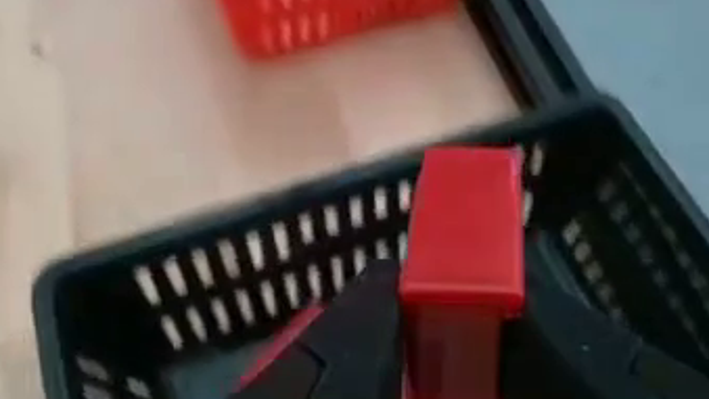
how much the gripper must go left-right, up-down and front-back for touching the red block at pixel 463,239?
2 mm right / 14 mm up / 11 mm back
